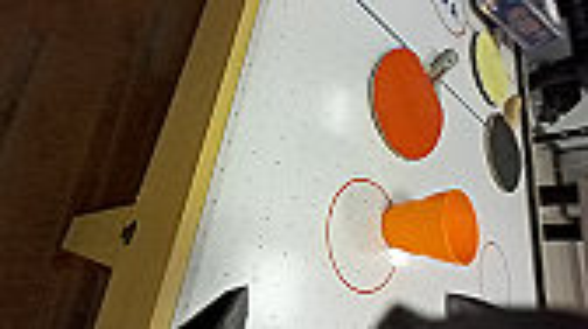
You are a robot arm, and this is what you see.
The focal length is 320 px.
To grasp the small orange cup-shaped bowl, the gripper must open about 6 centimeters.
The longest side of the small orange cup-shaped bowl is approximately 10 centimeters.
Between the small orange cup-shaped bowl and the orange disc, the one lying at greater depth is the orange disc.
